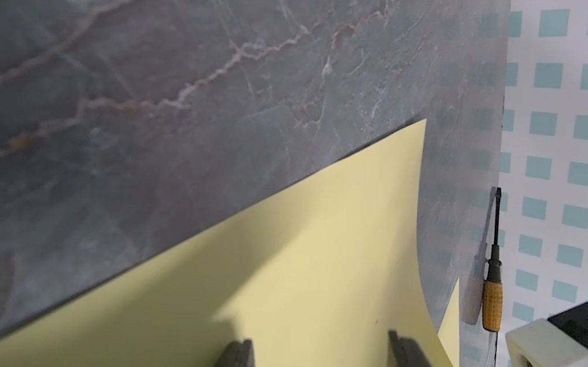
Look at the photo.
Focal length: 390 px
Question: Tell me how far into the scene the spot at 168,213 sits, measured from the camera.
[A] 7.7 cm [B] 28.9 cm [C] 55.7 cm [D] 14.9 cm
Answer: A

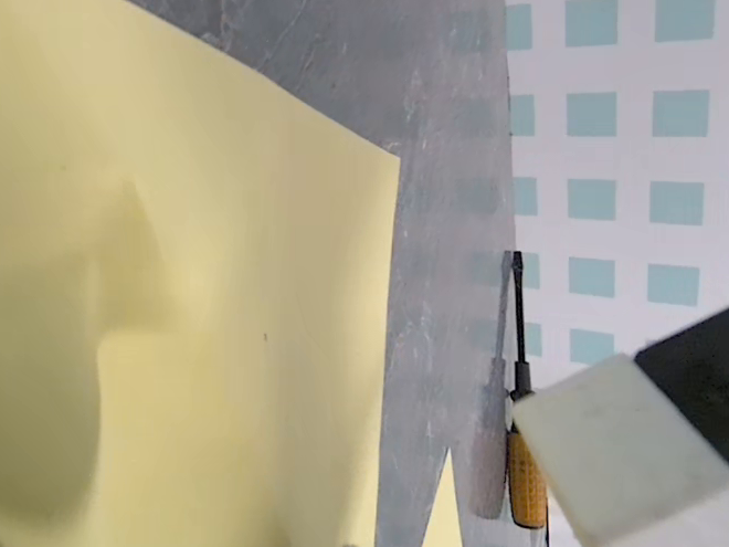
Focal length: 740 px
Question: Tell me how far into the scene the spot at 595,336 sits, measured from the camera.
[A] 63.8 cm [B] 29.9 cm
Answer: A

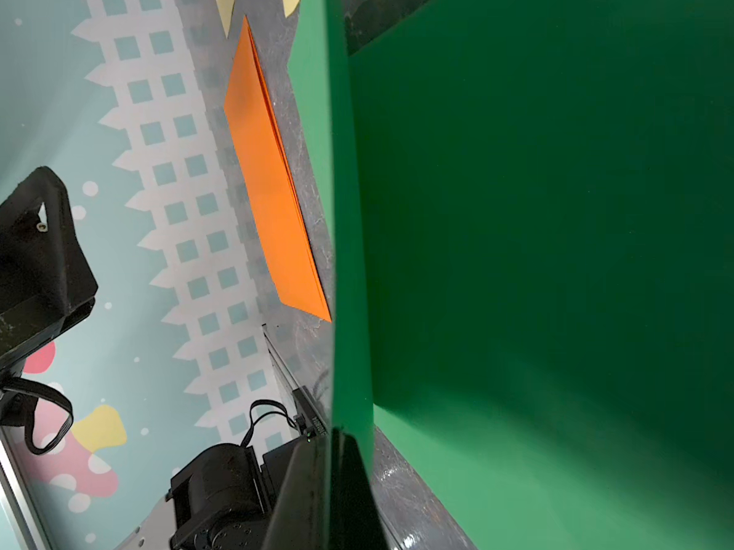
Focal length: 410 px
Question: Tell me how far into the scene the spot at 691,247 sits, measured from the camera.
[A] 13.8 cm [B] 7.4 cm
Answer: B

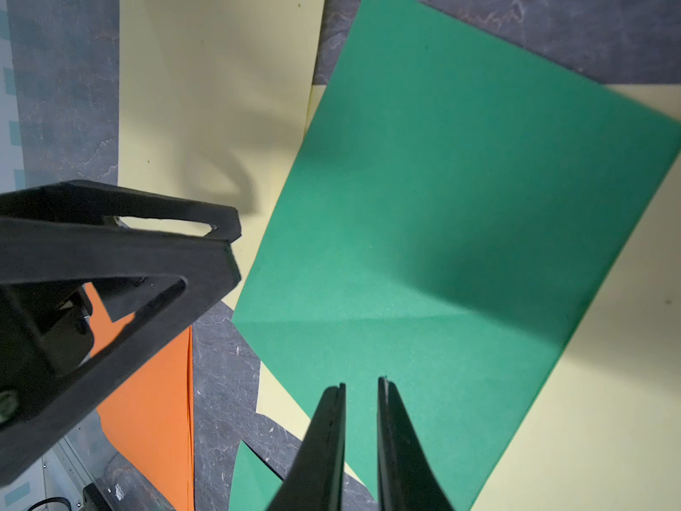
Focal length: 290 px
Question: Tell me how far into the scene the spot at 276,259 sits, measured from the camera.
[A] 30.9 cm [B] 17.0 cm [C] 9.4 cm
Answer: B

